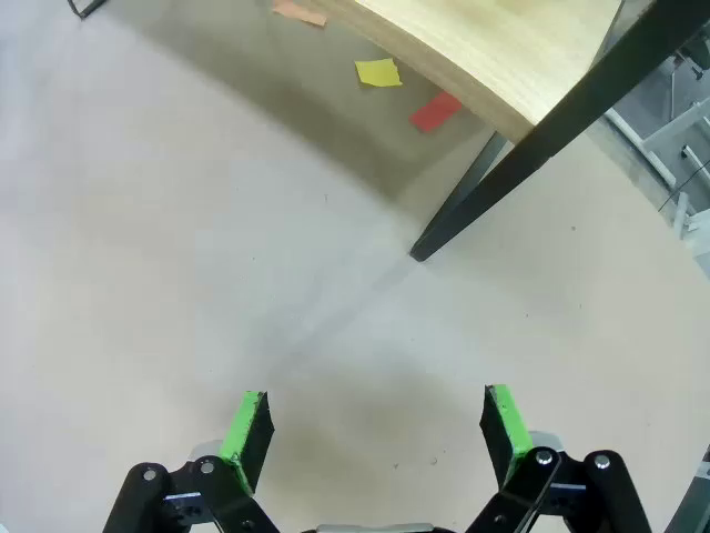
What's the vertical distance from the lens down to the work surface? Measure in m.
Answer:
0.254
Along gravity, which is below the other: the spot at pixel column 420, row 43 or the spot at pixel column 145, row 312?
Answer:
spot at pixel column 145, row 312
